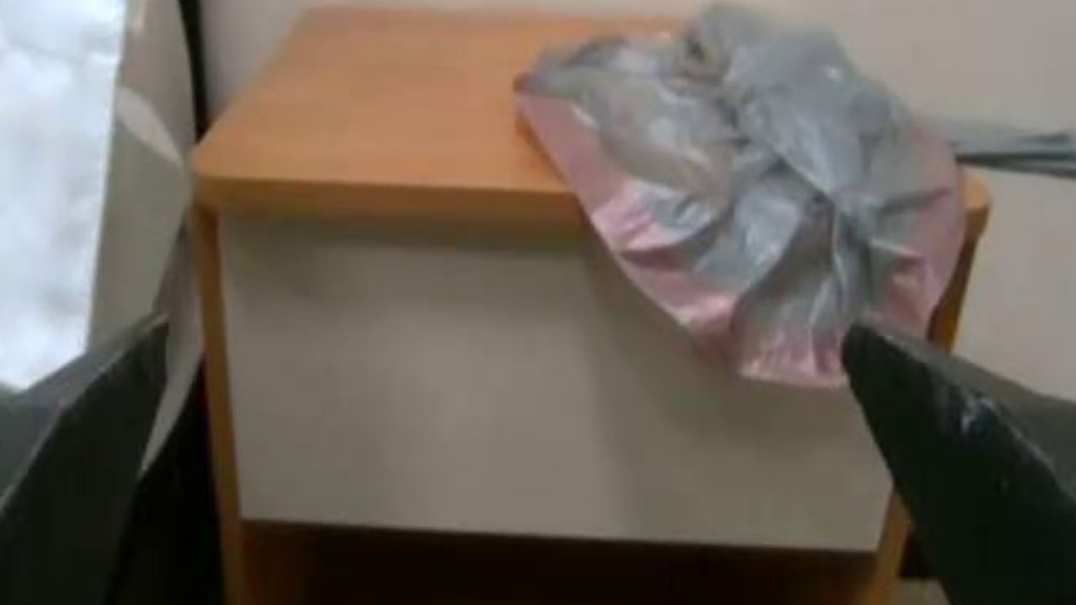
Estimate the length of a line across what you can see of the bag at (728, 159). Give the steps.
True size ≈ 22.7 cm
Edges: (582, 43), (928, 319)
Apparent size = √((928 - 582)² + (319 - 43)²) = 443 px
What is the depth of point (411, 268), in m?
0.416
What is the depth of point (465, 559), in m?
0.768
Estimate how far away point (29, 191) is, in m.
0.141
